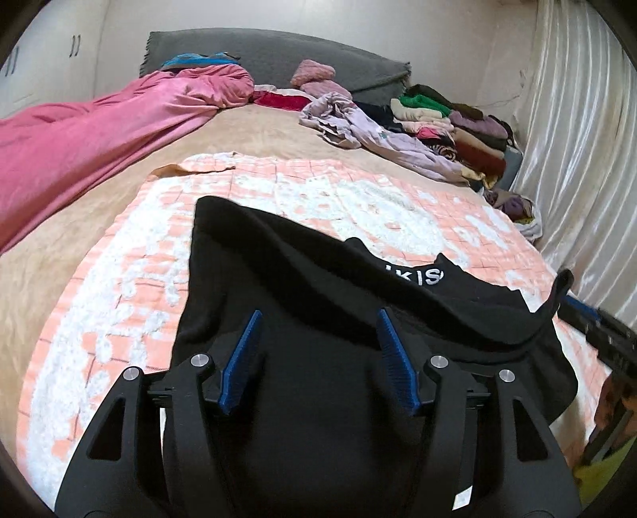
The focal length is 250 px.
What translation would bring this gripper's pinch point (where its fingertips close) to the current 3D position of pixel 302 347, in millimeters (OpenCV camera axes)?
(-10, 25, 18)

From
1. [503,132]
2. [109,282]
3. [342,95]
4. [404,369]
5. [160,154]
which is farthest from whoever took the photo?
[503,132]

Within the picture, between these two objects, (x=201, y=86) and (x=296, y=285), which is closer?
(x=296, y=285)

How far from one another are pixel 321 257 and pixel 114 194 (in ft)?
1.220

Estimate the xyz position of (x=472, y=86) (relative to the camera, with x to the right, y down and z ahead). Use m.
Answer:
(1.550, -1.679, 1.660)

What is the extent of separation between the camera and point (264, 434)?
10.2cm

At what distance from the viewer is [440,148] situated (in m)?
1.370

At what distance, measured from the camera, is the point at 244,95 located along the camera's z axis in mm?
1145

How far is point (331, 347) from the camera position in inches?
5.99

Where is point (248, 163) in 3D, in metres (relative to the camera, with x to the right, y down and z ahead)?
(-0.138, -0.179, 0.450)

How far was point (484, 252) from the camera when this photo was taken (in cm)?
39.6

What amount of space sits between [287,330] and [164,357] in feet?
0.311

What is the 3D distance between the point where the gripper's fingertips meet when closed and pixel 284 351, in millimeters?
36

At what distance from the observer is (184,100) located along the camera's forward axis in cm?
56.1

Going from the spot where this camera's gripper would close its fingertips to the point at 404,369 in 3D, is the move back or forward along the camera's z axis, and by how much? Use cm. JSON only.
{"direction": "back", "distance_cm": 5.6}

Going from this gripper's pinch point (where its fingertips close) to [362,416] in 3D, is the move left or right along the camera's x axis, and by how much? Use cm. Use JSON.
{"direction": "right", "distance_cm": 2.6}

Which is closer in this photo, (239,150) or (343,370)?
(343,370)

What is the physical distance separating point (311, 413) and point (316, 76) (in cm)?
172.7

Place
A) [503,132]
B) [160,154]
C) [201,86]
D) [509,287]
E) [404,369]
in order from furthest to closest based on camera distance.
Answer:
[503,132], [201,86], [160,154], [509,287], [404,369]

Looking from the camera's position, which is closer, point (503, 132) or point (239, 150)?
point (239, 150)

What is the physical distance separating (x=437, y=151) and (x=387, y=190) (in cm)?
121.2

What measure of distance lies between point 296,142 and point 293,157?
5.70 inches

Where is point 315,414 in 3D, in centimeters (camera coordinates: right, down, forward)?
(-0.1, 8.9, 11.6)

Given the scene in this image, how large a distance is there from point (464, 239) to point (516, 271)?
135 mm

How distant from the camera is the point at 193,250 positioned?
0.164 m

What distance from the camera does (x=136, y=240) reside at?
0.717 feet

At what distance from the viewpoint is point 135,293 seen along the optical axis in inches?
6.70
